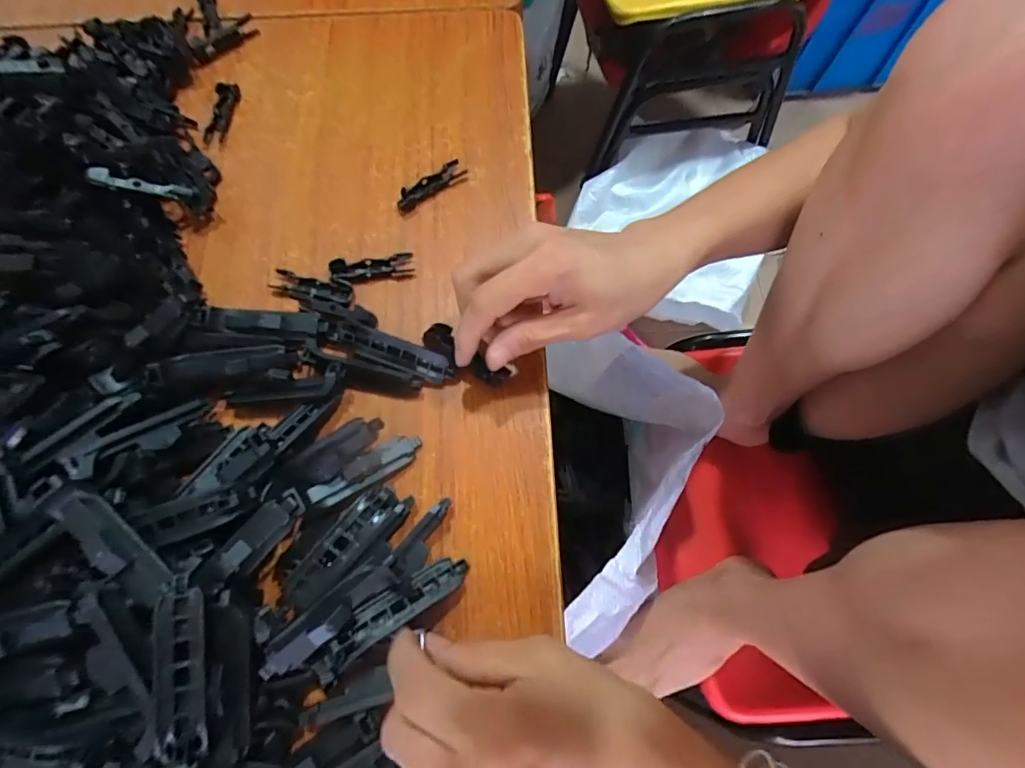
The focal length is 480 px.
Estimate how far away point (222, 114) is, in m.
0.36
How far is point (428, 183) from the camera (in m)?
0.34
